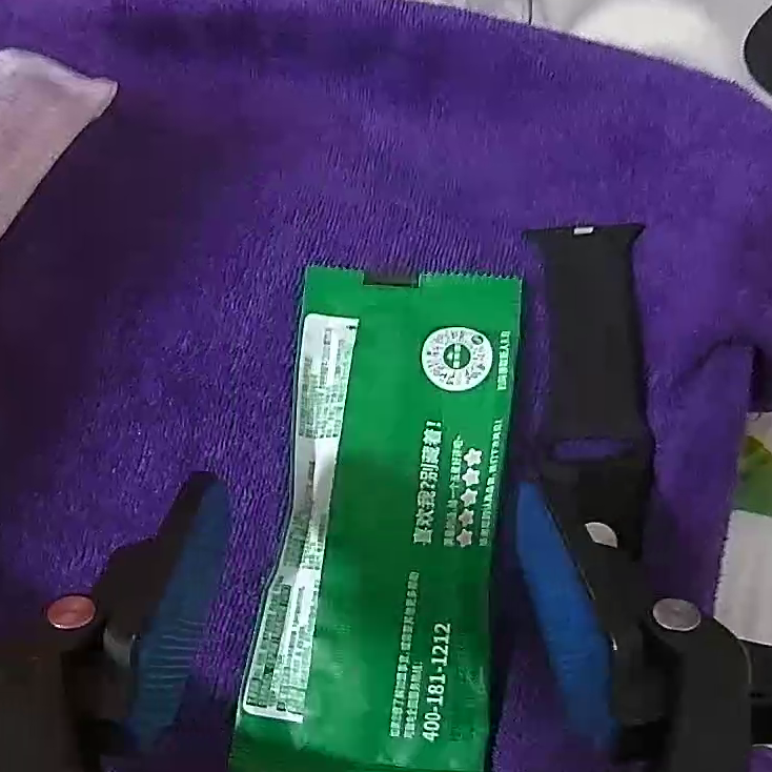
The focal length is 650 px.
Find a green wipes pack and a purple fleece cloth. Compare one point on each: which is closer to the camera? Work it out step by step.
Green wipes pack: at (368, 667), depth ≈ 12.5 cm
Purple fleece cloth: at (281, 130), depth ≈ 19.1 cm
Compare the depths: 12.5 < 19.1
Closer to the camera: green wipes pack
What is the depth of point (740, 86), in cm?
14.7
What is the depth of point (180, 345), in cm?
16.8
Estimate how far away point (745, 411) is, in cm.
11.4
